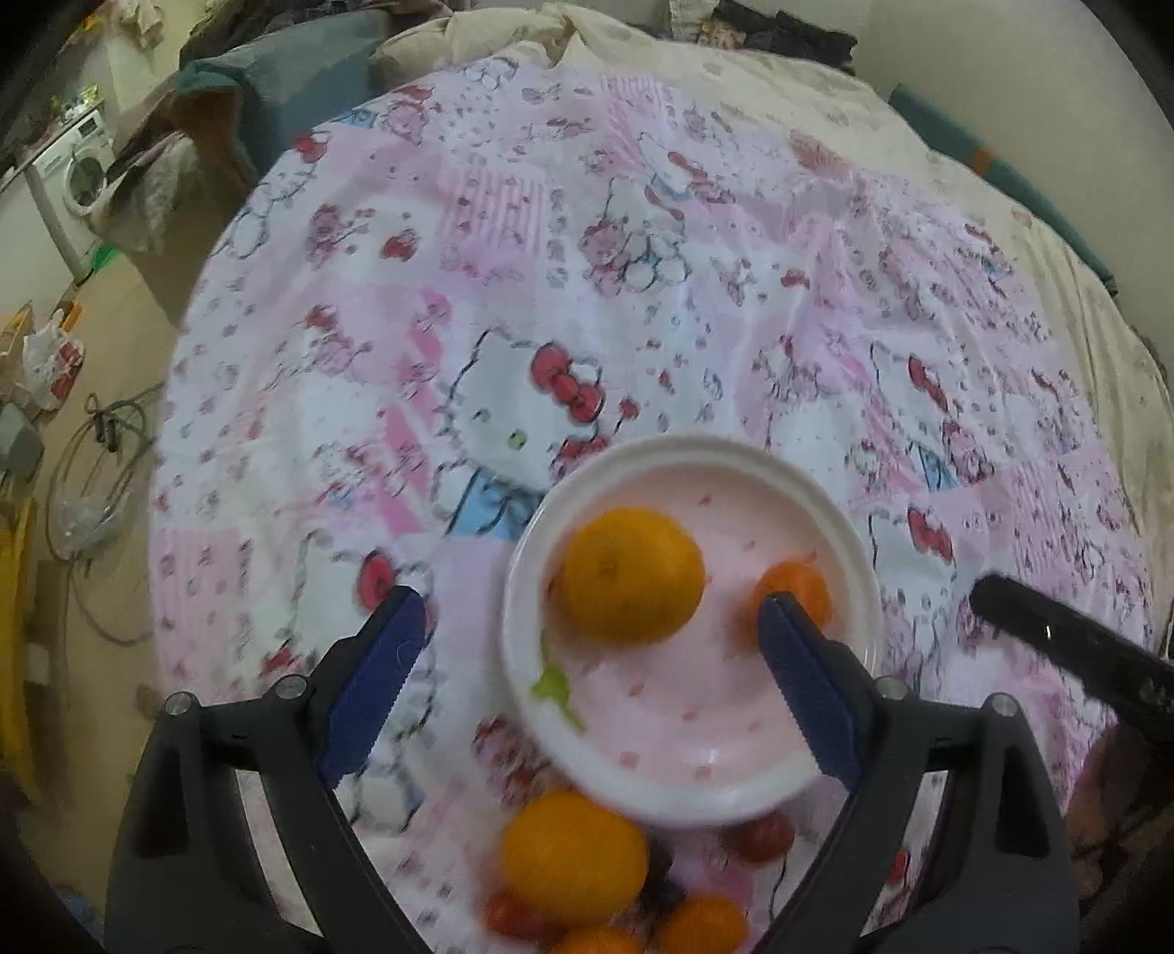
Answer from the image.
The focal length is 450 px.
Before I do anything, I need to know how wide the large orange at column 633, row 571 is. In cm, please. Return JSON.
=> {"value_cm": 6.1}
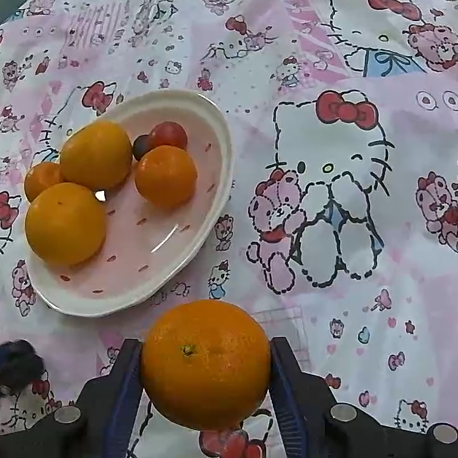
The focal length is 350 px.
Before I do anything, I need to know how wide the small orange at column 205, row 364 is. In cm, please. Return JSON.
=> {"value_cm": 4.1}
